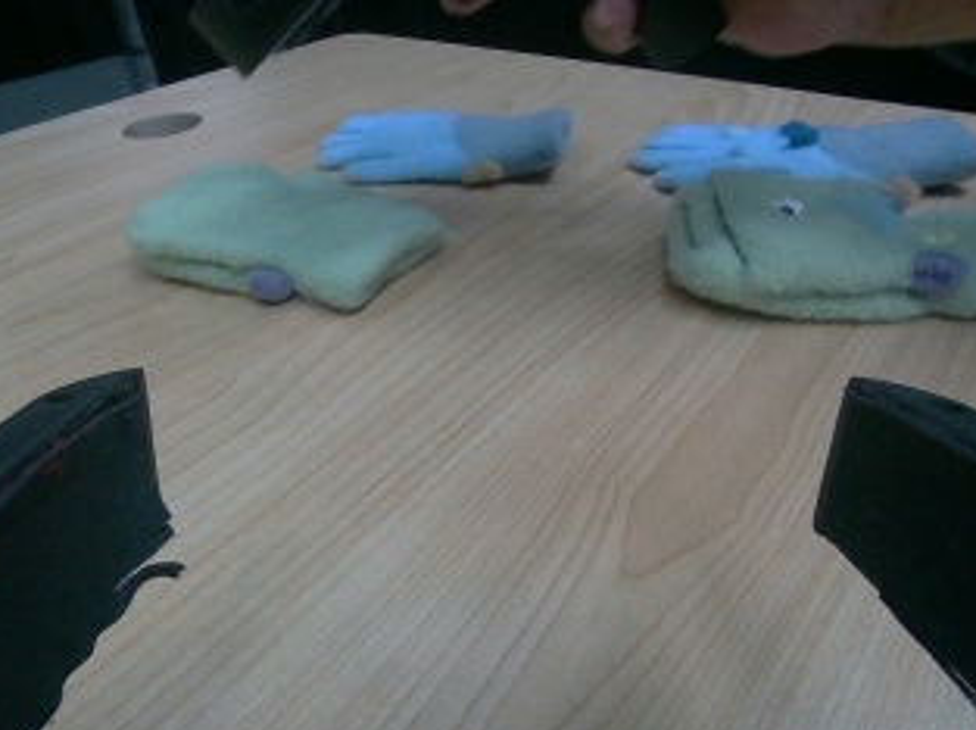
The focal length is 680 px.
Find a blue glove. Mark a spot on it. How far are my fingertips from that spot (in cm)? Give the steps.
Where the fingertips would meet: pixel (481, 420), depth ≈ 11.4 cm
Blue glove: pixel (450, 145), depth ≈ 33.7 cm
Ahead = object depth − fingertip depth = 33.7 − 11.4 = 22.3 cm
Right of the fingertips ≈ 0.4 cm
Down from the fingertips ≈ -12.2 cm
Straight-line distance = √(ahead² + right² + down²) = √(22.3² + 0.4² + (-12.2)²) = 25.4 cm
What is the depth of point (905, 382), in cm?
19.5
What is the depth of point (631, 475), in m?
0.172
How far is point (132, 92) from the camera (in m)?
1.596
